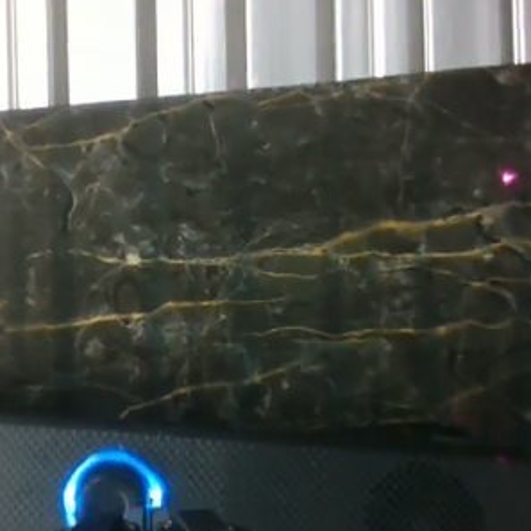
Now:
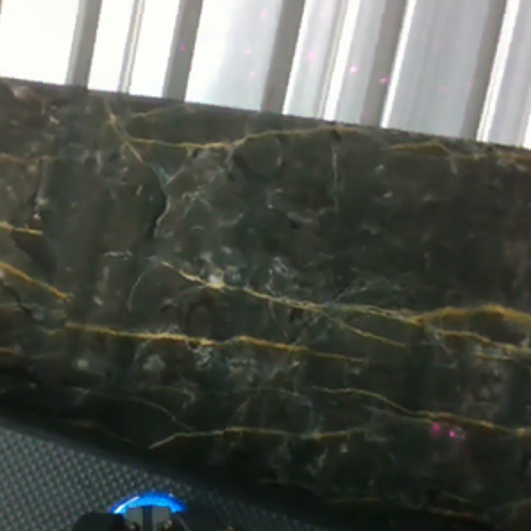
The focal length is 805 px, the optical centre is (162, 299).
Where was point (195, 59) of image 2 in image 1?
[71, 68]
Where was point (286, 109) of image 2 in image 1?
[160, 92]
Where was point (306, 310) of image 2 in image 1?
[220, 265]
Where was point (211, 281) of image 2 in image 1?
[129, 259]
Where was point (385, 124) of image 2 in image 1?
[250, 86]
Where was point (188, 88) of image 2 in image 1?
[70, 93]
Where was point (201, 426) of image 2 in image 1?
[150, 395]
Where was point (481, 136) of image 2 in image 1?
[337, 77]
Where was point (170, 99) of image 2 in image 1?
[56, 106]
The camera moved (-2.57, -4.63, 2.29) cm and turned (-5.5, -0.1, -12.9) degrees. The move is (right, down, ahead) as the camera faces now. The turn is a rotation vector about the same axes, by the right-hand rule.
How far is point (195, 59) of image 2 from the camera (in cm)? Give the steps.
Same point in image 1: (71, 68)
Lens distortion: small
With the camera's turn undone = (71, 68) rotated by (5.5, 0.1, 12.9) degrees = (134, -33)
Disparity in y = -33 - 59 = -92 px
Pixels from centre = -33 - 299 = -332 px
Depth = (focal length * move down - pixels from centre * move ahead) / disparity = (805 * (-4.63) - (-332) * 2.29) / (-92) = (-3727.15 - (-760.28)) / (-92) = -2966.87 / (-92) = 32.2 cm
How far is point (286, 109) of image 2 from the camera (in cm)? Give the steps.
Same point in image 1: (160, 92)
Lens distortion: small
With the camera's turn undone = (160, 92) rotated by (5.5, 0.1, 12.9) degrees = (218, 13)
Disparity in y = 13 - 109 = -96 px
Pixels from centre = 13 - 299 = -286 px
Depth = (focal length * move down - pixels from centre * move ahead) / disparity = (805 * (-4.63) - (-286) * 2.29) / (-96) = (-3727.15 - (-654.94)) / (-96) = -3072.21 / (-96) = 32.0 cm
